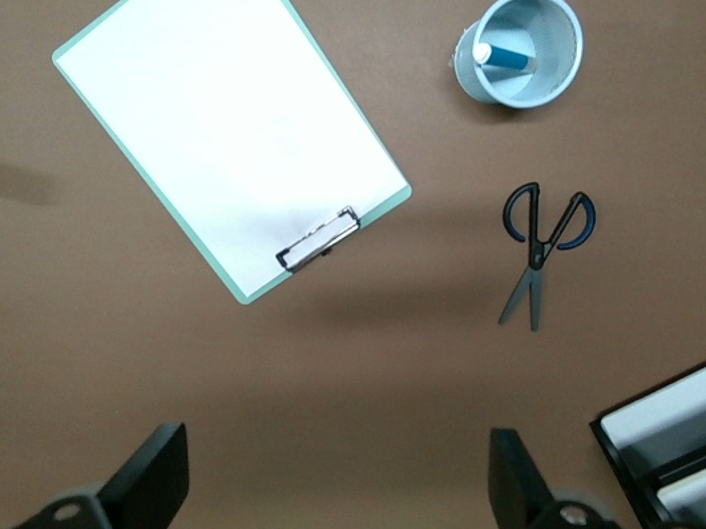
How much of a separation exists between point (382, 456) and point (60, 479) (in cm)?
38.5

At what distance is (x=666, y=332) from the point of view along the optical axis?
1.856 feet

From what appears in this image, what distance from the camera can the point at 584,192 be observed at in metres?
0.53

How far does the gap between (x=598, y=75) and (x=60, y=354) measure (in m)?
0.65

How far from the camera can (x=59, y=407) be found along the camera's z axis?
60.7 cm

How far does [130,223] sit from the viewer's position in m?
0.55

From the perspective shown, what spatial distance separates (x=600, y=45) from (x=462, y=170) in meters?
0.18

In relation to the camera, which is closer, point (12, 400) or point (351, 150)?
point (351, 150)

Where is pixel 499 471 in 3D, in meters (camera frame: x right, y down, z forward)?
(0.039, 0.055, 0.136)

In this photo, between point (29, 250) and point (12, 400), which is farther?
point (12, 400)

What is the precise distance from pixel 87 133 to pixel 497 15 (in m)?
0.42

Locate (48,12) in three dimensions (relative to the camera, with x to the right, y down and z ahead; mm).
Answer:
(-292, -242, 498)

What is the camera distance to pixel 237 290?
56.3cm

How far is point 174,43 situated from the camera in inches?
19.68

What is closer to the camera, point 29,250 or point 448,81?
point 448,81

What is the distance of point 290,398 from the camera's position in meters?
0.60

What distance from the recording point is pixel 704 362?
572 mm

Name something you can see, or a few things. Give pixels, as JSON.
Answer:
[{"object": "light-blue mesh cup", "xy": [521, 51]}]
